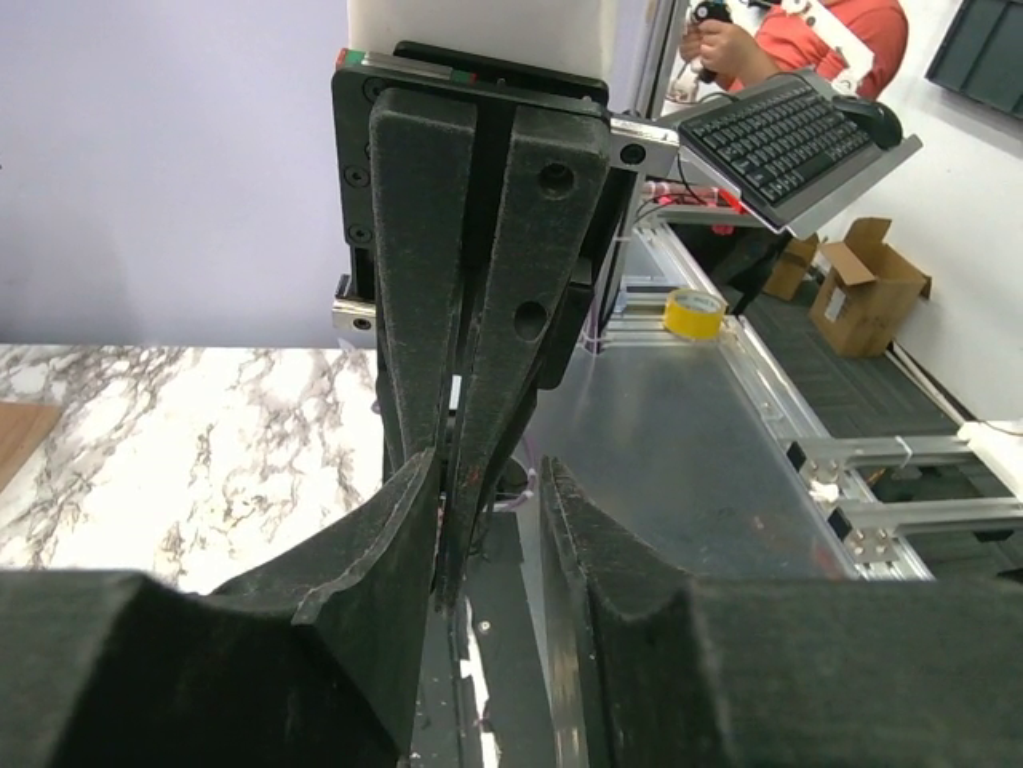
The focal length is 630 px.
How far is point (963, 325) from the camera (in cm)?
231.7
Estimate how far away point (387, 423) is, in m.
0.19
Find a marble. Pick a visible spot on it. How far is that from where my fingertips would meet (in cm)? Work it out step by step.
Where the fingertips would meet: at (489, 470), depth ≈ 14.9 cm
Marble: at (186, 464), depth ≈ 70.0 cm
Forward = object depth − fingertip depth = 70.0 − 14.9 = 55.1 cm
Right of the fingertips ≈ -36.5 cm
Down from the fingertips ≈ 6.4 cm
Distance = √(forward² + right² + down²) = √(55.1² + (-36.5)² + 6.4²) = 66.4 cm
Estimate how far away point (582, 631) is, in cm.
4.5
